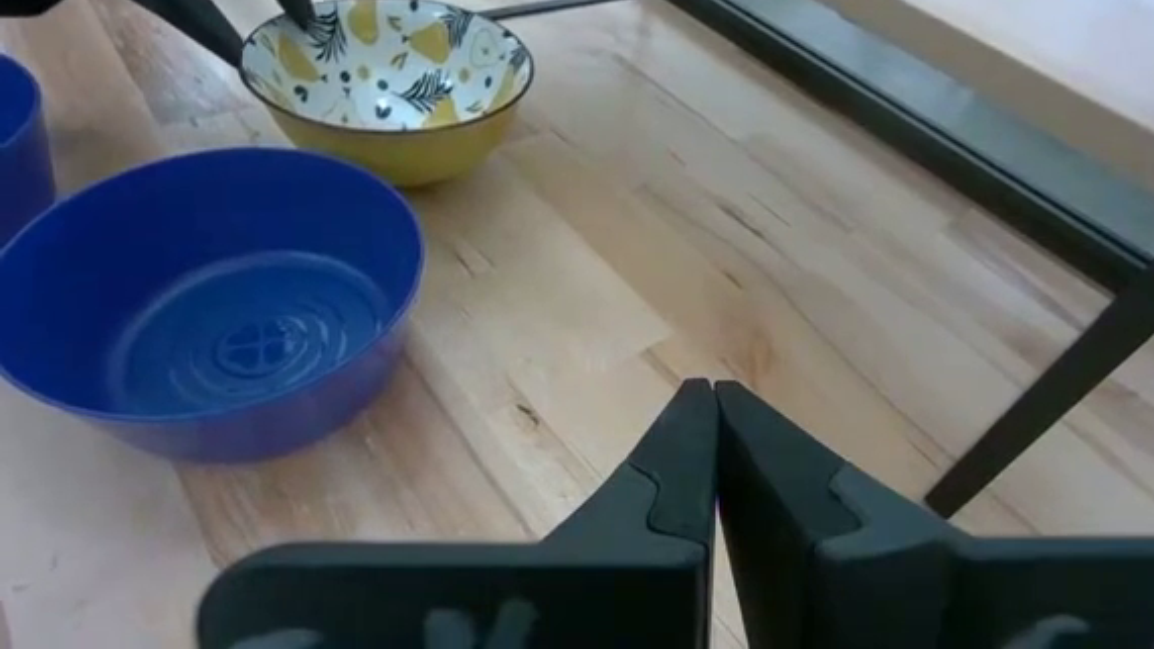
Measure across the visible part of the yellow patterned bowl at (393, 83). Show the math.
Real size ≈ 12.0 cm
Edge pixels: (259, 27), (507, 127)
Size in the image = sqrt((507 - 259)^2 + (127 - 27)^2) = 267 px
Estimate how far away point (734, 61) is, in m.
0.464
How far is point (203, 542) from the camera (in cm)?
19.0
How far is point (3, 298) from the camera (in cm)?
18.7
